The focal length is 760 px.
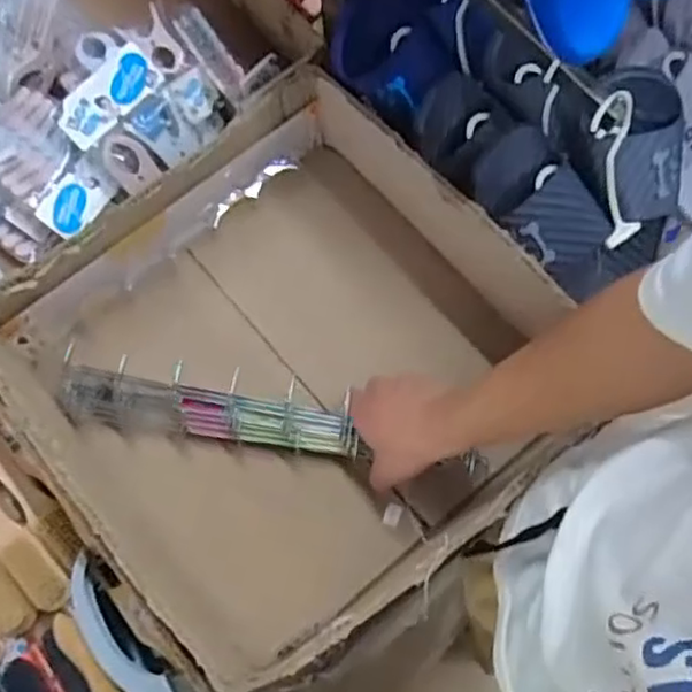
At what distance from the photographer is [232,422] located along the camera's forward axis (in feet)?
2.496

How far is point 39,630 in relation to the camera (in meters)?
0.715

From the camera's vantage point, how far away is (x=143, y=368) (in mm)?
814

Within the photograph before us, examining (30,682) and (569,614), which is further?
(30,682)

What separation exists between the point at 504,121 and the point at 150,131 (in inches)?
14.89

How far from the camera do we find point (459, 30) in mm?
744

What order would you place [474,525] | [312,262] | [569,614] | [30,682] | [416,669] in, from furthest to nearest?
[416,669] > [312,262] > [30,682] > [474,525] > [569,614]

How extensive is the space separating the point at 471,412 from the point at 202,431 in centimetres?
29.3

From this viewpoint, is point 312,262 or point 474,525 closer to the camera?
point 474,525

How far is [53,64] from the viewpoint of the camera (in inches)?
35.66

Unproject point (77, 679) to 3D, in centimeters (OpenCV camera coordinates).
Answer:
(-24.6, 30.6, 69.5)

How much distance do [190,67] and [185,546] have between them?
19.97 inches

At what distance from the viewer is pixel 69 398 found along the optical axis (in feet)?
2.615

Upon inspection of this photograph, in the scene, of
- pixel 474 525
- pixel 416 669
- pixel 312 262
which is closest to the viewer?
pixel 474 525

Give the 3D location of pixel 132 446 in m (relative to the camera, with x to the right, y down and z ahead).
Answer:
(-0.216, 0.102, 0.773)

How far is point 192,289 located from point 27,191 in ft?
0.655

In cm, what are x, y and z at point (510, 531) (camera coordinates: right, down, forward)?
(13.0, 14.6, 60.0)

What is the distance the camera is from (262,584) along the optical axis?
733mm

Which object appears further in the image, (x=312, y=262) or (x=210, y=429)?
(x=312, y=262)

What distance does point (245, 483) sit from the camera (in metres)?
0.764

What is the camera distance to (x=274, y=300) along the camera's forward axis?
0.853m

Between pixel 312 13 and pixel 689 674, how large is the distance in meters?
0.726

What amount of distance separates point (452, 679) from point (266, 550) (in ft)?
2.402
